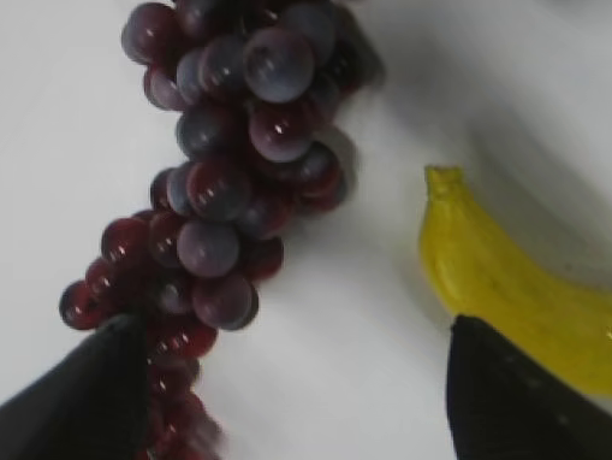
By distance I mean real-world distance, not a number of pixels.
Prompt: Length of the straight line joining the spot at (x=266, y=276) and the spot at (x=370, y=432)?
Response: Roughly 3.6 inches.

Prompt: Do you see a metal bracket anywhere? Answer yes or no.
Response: No

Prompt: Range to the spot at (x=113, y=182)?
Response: 9.4 inches, roughly.

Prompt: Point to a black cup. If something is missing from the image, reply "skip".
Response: skip

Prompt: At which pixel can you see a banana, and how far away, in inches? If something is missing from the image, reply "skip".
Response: (x=546, y=293), 7.9 inches

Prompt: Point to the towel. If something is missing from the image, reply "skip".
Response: skip

